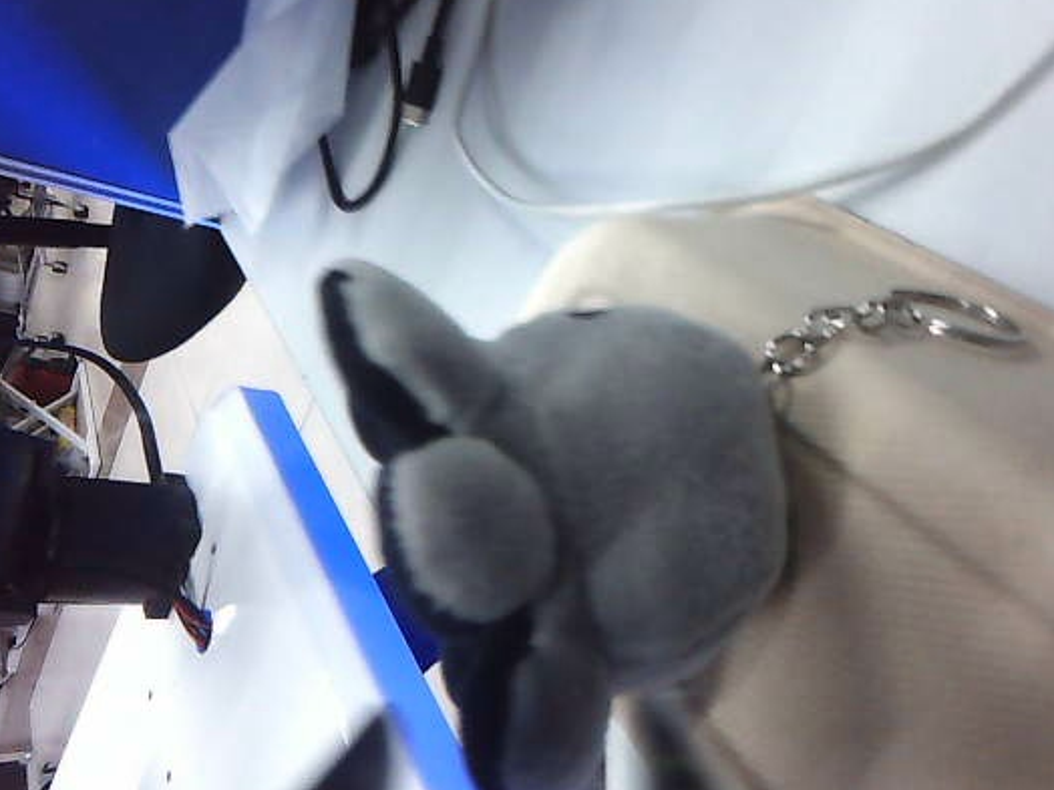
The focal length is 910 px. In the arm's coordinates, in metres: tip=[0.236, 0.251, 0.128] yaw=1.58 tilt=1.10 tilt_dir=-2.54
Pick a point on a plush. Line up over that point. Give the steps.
Plush: at (580, 487)
Going straight down, the gripper lands at: (534, 709)
Gap right in the image ≈ 0.001 m
Gap up in the image ≈ 0.024 m
Image right, in the arm's axes = (cos(yaw), sin(yaw)) = (cos(1.58), sin(1.58)) = (-0.009, 1.000)
Image up, in the arm's axes = (-sin(yaw), cos(yaw)) = (-1.000, -0.009)
Move = gap right × image right + gap up × image up = 0.001 × (-0.009, 1.000) + 0.024 × (-1.000, -0.009) = (-0.024, 0.001) m
Goal = tip + move = (0.236, 0.251) + (-0.024, 0.001) = (0.212, 0.252) m
Distance to move = √((-0.024)² + 0.001²) = 0.024 m
Lined up already (within 0.02 m)? 0.024 ≥ 0.02, so no
